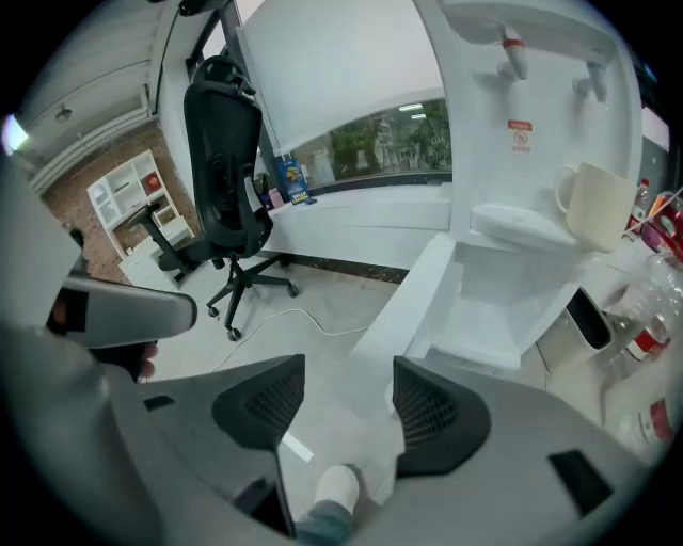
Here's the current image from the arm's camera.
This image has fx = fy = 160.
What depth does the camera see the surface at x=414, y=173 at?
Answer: 67.4 centimetres
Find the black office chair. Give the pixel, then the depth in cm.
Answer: x=229, y=180, 53.6 centimetres
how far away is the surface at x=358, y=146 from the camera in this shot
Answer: 78.7 centimetres
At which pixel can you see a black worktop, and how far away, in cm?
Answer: Black worktop not visible
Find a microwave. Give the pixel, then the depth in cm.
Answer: Can't see any microwave
